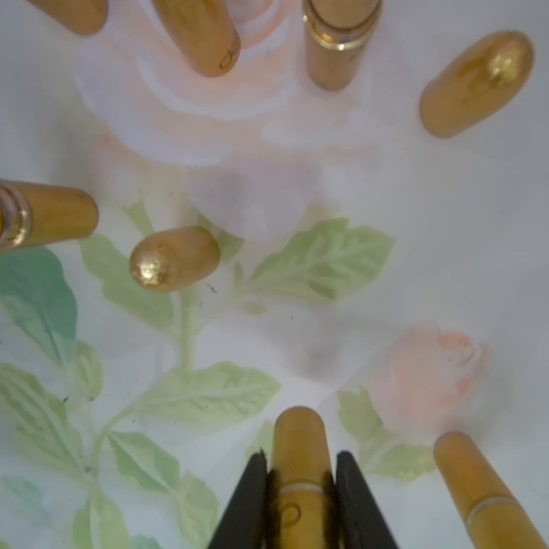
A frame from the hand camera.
How wide do my fingers need to spread to hold the bullet-shaped gold cap located at (484, 78)? In centimetres, please.
1.8 centimetres
Say the depth of the bullet-shaped gold cap located at (484, 78). In centimetres, please.
8.4 centimetres
